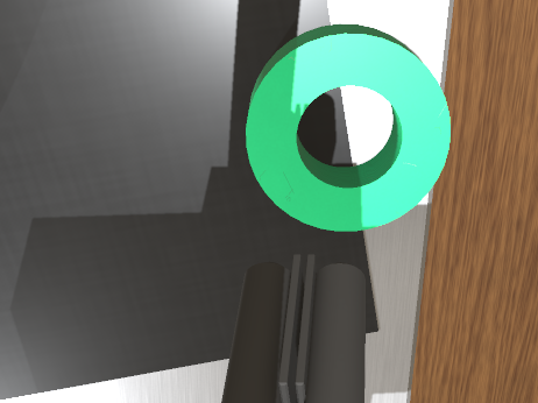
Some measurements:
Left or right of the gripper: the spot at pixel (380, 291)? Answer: right
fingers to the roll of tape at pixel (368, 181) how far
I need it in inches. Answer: 4.2 in
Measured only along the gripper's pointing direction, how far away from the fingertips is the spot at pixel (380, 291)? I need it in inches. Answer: 3.5 in
